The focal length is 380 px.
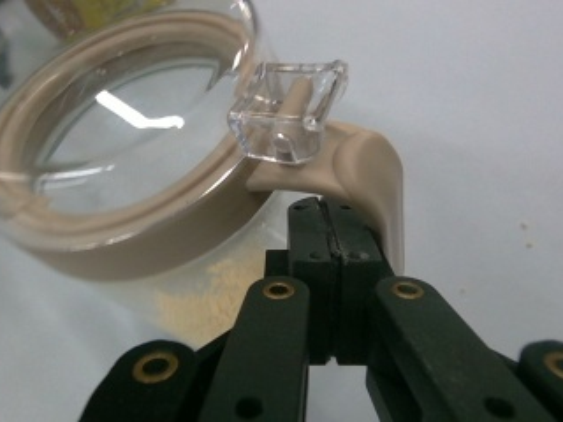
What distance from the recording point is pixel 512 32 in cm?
21.3

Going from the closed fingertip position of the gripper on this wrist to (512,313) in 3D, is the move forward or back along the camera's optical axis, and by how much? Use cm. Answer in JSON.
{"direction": "forward", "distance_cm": 2.5}

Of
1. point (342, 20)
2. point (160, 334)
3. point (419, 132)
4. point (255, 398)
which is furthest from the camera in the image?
point (342, 20)

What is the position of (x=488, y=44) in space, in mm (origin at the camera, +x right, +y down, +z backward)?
(117, -94, -212)

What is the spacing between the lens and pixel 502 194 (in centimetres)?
16.2

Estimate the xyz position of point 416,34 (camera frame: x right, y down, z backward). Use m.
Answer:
(0.082, -0.108, -0.230)

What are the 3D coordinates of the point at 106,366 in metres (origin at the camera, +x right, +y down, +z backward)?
(-0.074, 0.066, -0.162)

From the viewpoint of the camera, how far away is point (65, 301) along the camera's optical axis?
18.3 cm

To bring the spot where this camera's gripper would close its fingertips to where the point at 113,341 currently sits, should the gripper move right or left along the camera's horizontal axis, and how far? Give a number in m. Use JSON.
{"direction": "left", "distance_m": 0.084}

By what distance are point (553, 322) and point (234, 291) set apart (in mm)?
121

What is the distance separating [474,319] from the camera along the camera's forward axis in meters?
0.139

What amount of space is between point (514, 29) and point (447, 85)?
0.058 meters

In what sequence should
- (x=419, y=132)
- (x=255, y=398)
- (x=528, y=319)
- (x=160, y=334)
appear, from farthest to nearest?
(x=419, y=132) > (x=160, y=334) > (x=528, y=319) > (x=255, y=398)

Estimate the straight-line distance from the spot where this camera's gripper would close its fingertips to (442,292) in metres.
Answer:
0.066

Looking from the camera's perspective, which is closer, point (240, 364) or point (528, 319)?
point (240, 364)

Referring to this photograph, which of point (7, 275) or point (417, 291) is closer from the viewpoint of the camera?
point (417, 291)

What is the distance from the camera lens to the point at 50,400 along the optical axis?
160mm

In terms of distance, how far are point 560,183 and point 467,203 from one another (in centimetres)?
3.9

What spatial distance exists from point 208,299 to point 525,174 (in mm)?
149

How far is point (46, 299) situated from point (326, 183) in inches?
6.44

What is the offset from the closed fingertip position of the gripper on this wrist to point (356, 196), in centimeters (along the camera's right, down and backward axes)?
(0.6, -1.0, 2.2)

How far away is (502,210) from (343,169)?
10.5 centimetres

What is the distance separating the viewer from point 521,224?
0.503 feet

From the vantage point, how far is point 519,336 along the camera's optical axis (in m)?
0.132

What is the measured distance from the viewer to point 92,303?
180 millimetres

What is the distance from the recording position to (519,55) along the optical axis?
20.3cm

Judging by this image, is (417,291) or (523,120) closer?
(417,291)
